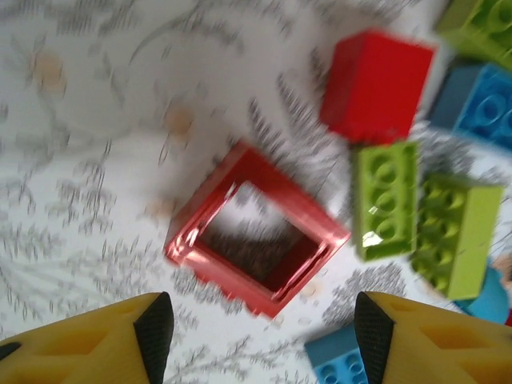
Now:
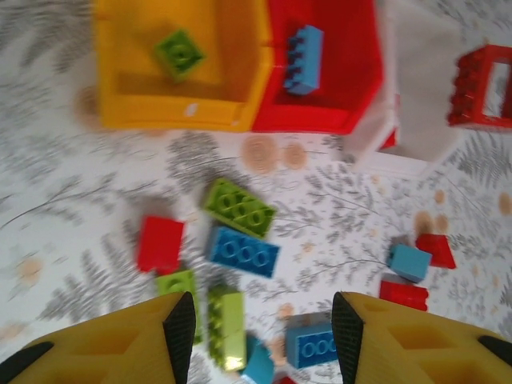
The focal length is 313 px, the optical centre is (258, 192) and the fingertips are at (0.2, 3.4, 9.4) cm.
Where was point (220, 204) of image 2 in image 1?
[493, 17]
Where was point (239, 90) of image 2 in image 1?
out of view
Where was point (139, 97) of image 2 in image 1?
out of view
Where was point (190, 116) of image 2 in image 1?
out of view
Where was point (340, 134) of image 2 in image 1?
out of view
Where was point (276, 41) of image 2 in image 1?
out of view
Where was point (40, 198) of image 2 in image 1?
[182, 3]
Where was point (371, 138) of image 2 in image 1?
out of view
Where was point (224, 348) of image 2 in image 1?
[453, 266]
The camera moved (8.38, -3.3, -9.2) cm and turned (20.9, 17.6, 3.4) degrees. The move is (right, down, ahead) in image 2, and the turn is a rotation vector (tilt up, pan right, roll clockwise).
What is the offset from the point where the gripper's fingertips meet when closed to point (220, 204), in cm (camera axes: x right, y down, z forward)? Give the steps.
Same point in image 1: (493, 17)
Lens distortion: small
Corrected for the turn = (493, 17) rotated by (-20.9, -17.6, -3.4) degrees = (346, 153)
Parallax in x = 346 - 220 = 126 px
Pixels from centre = 346 - 258 = 88 px
Depth = (focal length * move right - pixels from centre * move ahead) / parallax = (313 * 8.38 - 88 * (-9.2)) / 126 = (2622.94 - (-809.6)) / 126 = 3432.54 / 126 = 27.2 cm
Right of the camera = (x - centre x) * depth / focal length = (220 - 258) * 27.2 / 313 = -3.3 cm
Down from the camera = (y - centre y) * depth / focal length = (204 - 192) * 27.2 / 313 = 1.0 cm
Offset = (right, down, depth) - fingertips = (-3.3, 1.0, 27.2) - (0.2, 3.4, 9.4) = (-3.5, -2.4, 17.8) cm
Would the fingertips close on that exact spot? no
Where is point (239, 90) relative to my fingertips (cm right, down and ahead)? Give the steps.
Same point in image 1: out of view, so can't triangulate
Estimated depth ≈ 26.8 cm
Right of the camera = (x - centre x) * depth / focal length = (239 - 258) * 26.8 / 313 = -1.6 cm
Down from the camera = (y - centre y) * depth / focal length = (90 - 192) * 26.8 / 313 = -8.7 cm
Offset = (right, down, depth) - fingertips = (-1.6, -8.7, 26.8) - (0.2, 3.4, 9.4) = (-1.8, -12.1, 17.4) cm
Would the fingertips close on that exact spot? no
